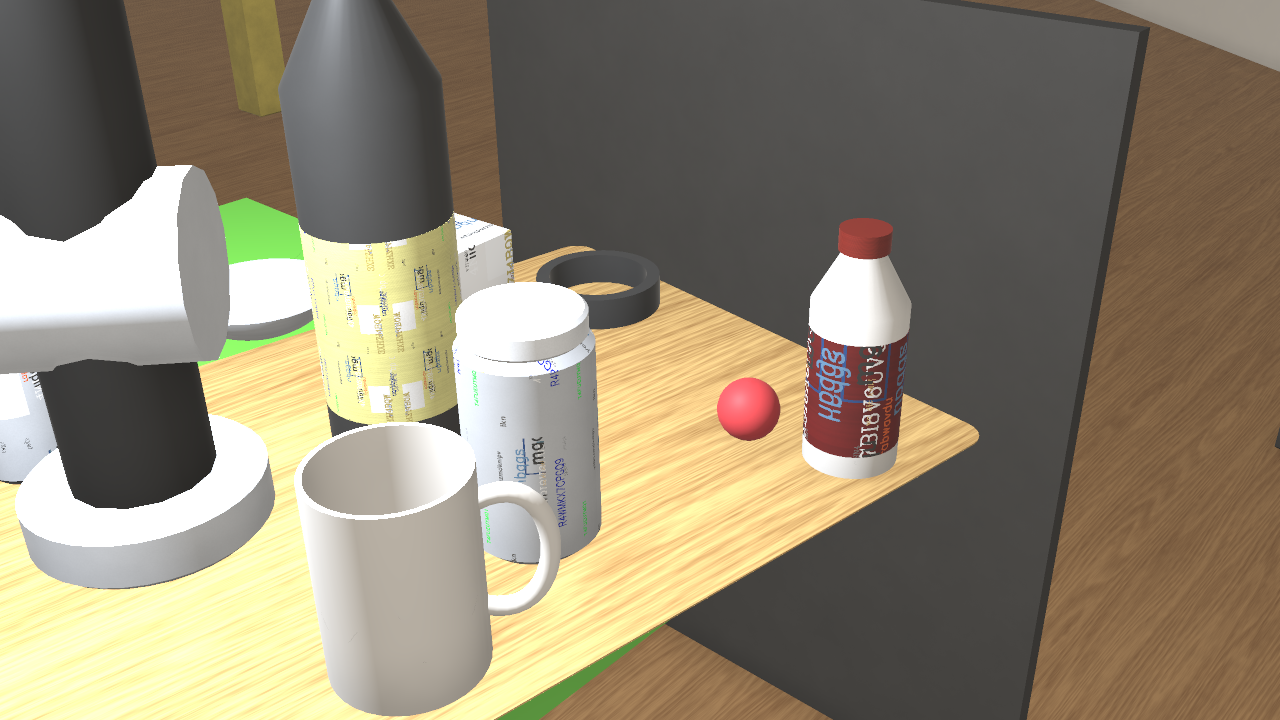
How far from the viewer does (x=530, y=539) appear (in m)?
0.65

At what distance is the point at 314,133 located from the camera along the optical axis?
643mm

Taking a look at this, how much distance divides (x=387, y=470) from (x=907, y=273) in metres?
0.64

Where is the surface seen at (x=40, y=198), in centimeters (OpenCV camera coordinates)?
(-28.2, -7.6, 57.7)

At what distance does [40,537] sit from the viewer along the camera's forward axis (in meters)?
0.64

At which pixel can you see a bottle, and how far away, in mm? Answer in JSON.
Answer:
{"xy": [856, 357], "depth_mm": 698}

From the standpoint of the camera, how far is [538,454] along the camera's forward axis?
0.63 m

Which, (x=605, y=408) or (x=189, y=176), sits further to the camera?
(x=605, y=408)

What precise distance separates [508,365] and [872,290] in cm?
21.5

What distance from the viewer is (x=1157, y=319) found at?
2284 mm

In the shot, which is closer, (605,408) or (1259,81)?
(605,408)

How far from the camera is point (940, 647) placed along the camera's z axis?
1.24 metres

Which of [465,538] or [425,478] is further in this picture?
[425,478]

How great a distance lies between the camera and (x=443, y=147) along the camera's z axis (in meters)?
0.68

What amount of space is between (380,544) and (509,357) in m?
0.12

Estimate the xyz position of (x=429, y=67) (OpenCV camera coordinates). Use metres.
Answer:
(-0.114, -0.158, 0.662)

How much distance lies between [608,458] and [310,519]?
262 millimetres

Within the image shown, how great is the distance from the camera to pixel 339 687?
57.4cm
